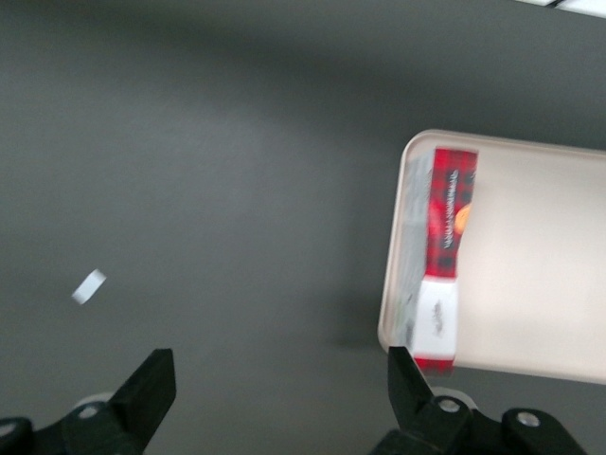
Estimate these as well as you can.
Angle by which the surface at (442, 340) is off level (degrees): 3
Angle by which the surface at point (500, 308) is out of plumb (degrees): 90
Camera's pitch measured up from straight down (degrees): 2
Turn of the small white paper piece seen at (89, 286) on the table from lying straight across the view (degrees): 48
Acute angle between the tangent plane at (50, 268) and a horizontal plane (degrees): 0
